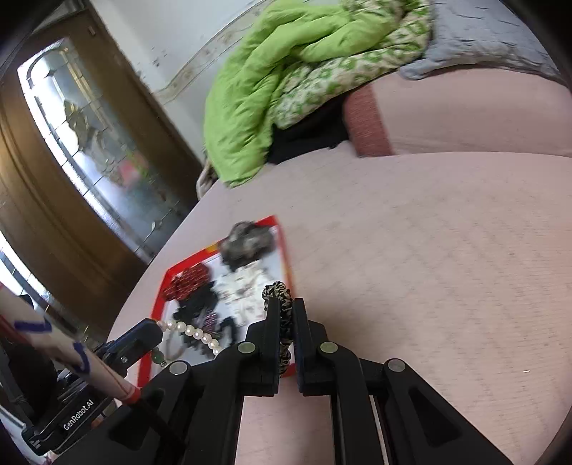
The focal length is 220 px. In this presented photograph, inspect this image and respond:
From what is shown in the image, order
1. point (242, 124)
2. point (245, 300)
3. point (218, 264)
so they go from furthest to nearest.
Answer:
1. point (242, 124)
2. point (218, 264)
3. point (245, 300)

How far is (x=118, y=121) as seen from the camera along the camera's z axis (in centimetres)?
69.1

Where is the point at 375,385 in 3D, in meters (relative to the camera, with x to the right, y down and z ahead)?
(0.033, 0.049, 0.062)

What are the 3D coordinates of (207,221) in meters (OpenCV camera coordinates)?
(-0.202, -0.069, 0.572)

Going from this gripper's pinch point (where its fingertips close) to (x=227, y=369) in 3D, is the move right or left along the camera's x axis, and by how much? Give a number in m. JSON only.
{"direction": "left", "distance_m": 0.020}

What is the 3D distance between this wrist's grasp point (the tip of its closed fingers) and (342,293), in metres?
0.133

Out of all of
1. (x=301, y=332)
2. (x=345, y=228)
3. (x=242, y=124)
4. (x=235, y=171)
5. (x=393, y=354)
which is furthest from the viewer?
(x=235, y=171)

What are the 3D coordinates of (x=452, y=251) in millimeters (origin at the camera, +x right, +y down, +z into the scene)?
(198, 5, 200)

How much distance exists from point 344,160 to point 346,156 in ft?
0.065

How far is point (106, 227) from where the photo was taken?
71.6cm

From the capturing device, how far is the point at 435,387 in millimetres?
124

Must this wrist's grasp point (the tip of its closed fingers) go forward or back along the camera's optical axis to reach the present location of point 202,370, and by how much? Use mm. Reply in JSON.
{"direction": "back", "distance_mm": 61}

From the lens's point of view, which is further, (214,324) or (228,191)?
(228,191)

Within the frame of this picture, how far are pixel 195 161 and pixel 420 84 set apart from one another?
42.41 inches

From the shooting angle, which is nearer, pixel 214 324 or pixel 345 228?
pixel 214 324

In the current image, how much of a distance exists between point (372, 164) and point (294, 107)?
251 millimetres

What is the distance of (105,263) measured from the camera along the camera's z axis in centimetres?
71.3

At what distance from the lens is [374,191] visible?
1.134 feet

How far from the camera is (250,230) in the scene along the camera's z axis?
1.085 ft

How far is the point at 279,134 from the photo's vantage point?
57.3cm

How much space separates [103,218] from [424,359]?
1.078m

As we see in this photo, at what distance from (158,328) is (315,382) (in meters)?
0.131

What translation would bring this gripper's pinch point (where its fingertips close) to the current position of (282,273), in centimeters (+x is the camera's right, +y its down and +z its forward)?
(-0.1, 0.0, 17.0)

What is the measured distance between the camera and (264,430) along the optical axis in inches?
6.30

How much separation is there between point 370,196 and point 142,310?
53.8 centimetres

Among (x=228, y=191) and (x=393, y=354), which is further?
(x=228, y=191)

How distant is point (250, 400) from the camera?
0.630 ft
